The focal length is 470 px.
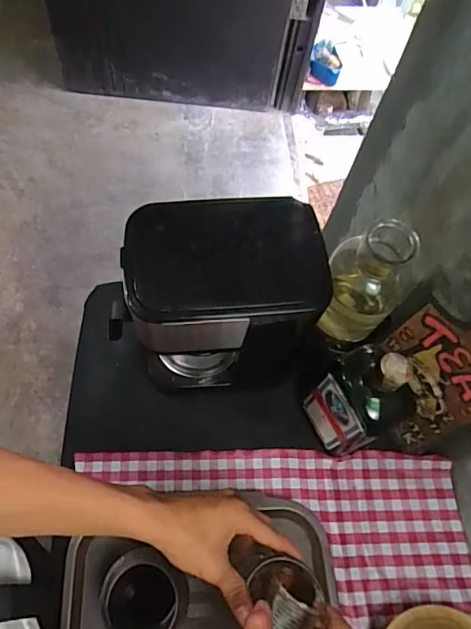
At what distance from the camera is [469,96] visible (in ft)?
1.859

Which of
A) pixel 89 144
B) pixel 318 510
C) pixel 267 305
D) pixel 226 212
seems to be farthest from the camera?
pixel 89 144

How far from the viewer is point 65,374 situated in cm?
132.0

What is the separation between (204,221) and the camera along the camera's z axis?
477 millimetres

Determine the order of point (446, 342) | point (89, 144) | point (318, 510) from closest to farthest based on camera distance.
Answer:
point (446, 342) < point (318, 510) < point (89, 144)

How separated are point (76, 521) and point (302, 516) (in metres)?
0.298

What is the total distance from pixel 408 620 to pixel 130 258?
1.588ft

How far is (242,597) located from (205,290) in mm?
269

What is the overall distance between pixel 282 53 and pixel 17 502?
1.813 metres

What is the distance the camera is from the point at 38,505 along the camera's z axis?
372mm

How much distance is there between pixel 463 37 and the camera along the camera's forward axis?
0.586 meters

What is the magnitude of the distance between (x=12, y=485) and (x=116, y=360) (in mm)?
304

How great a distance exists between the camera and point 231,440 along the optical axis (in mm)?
643

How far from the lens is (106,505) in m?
0.399

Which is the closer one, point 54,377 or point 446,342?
point 446,342

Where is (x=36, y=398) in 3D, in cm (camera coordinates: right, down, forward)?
(-56.2, 23.1, 129.5)

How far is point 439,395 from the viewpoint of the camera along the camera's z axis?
56.8cm

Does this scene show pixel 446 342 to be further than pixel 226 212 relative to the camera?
Yes

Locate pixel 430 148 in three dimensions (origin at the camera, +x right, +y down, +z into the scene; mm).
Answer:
(261, -227, 651)

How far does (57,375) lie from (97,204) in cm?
58.0

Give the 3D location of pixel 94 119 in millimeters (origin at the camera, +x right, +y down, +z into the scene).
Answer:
(-534, -731, 1689)

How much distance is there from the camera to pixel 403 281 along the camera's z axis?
598mm

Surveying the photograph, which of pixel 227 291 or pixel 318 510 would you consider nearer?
pixel 227 291
